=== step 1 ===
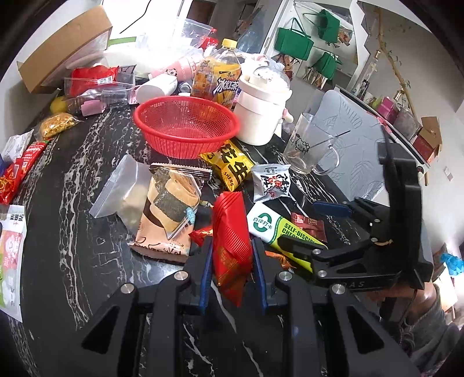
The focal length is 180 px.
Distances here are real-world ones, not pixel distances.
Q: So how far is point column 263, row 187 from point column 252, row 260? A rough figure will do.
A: 0.16m.
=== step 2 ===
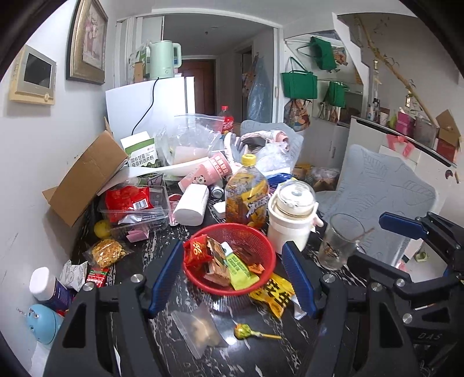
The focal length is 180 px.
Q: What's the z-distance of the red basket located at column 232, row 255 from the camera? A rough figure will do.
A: 0.37m.
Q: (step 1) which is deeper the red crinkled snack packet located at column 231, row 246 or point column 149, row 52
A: Point column 149, row 52.
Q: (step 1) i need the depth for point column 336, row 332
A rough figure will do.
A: 0.04m.
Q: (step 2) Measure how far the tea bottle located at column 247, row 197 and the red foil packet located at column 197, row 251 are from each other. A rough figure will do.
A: 0.15m.
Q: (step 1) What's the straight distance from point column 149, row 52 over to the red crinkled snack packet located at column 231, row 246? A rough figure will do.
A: 0.60m.
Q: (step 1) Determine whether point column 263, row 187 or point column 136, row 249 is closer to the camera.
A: Point column 136, row 249.
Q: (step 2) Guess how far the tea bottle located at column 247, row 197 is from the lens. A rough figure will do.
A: 0.37m.
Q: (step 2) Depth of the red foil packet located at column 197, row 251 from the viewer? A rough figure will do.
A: 0.30m.
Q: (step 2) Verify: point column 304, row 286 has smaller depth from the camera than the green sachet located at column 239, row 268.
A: Yep.
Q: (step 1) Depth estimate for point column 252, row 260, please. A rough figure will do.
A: 0.10m.
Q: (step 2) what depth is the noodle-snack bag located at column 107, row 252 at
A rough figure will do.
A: 0.34m.
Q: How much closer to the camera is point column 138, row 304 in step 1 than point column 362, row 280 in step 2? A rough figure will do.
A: 0.23m.
